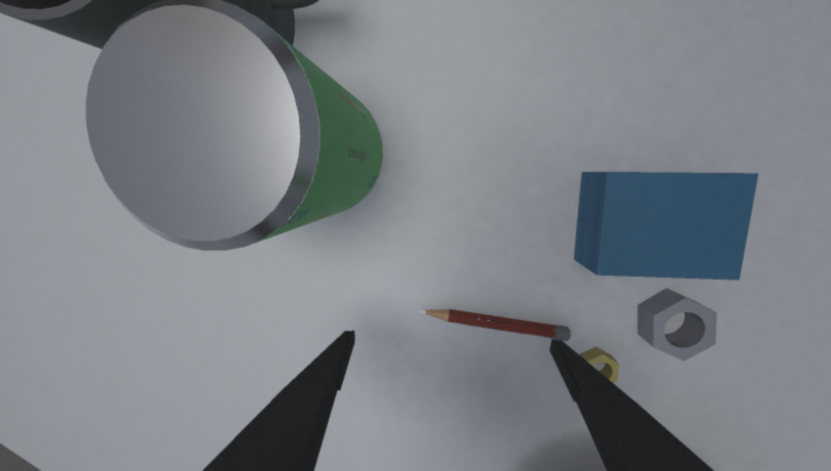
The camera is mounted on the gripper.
- Tell me how to nudge the arm so it's aiming right at the block at column 664, row 224.
- 10.1 centimetres to the right, 5.0 centimetres up.
- Relative to the gripper's current aim, how far over and up or down is the can at column 223, row 128?
- 7.1 centimetres to the left, 9.8 centimetres up.
- In the approach direction, what's the distance between the fingertips and the pencil at column 501, row 323?
- 4.1 centimetres.
- The nut at column 687, row 335 — depth?
- 20.0 centimetres.
- Tell me whether the nut at column 603, row 356 is above or below the gripper axis in the wrist view, and how far.
- 3.5 centimetres down.
- How far apart are the jaw tips and pixel column 815, row 155?
- 21.7 centimetres.
- Relative to where the hand is now, is the nut at column 603, row 356 left or right?
- Right.
- Given the gripper's current pointing direction, how far ahead of the fingertips is the nut at column 603, row 356?
- 3.3 centimetres.
